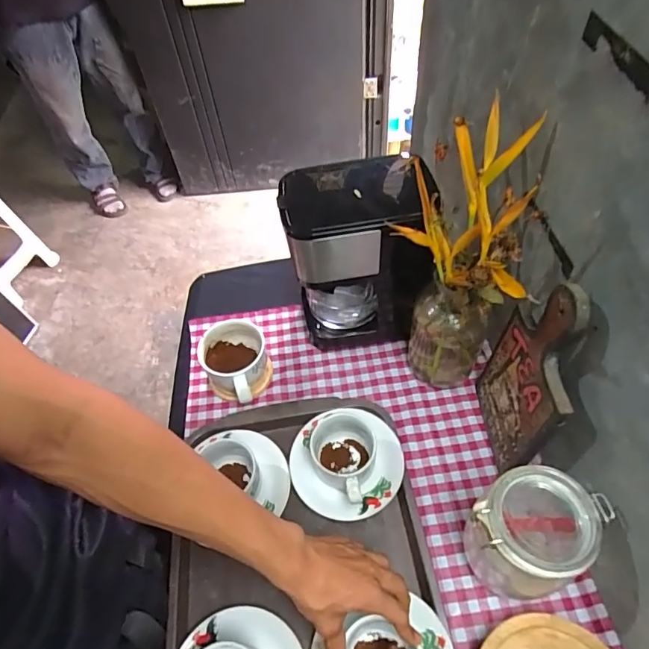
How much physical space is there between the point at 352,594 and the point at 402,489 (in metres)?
0.19

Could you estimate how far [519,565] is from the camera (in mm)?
411

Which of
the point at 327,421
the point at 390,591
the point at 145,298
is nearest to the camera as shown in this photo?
the point at 390,591

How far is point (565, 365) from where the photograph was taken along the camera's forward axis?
1.590ft

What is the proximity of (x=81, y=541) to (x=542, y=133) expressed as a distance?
1.928ft

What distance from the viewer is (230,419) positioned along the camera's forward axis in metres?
0.65

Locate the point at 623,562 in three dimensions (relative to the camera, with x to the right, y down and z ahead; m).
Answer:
(0.289, 0.230, 0.445)

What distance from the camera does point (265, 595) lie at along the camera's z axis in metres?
0.54

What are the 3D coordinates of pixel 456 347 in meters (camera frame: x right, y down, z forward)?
(0.190, 0.034, 0.663)

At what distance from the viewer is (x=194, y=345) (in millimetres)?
749

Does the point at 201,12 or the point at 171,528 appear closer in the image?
the point at 171,528

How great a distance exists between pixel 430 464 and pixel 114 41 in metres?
1.51

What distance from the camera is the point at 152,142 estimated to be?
171.8 cm

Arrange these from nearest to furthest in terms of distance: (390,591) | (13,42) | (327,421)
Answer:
(390,591), (327,421), (13,42)

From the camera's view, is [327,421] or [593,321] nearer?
[593,321]

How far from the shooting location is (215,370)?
2.091 ft

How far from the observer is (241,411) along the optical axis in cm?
66.2

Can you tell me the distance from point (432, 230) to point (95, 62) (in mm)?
1402

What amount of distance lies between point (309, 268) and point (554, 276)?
0.28 metres

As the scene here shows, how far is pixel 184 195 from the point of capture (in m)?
1.90

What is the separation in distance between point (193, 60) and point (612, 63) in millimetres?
1268

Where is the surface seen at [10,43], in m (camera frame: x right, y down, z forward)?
(-0.879, -0.787, 1.285)

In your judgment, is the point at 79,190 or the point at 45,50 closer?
the point at 45,50
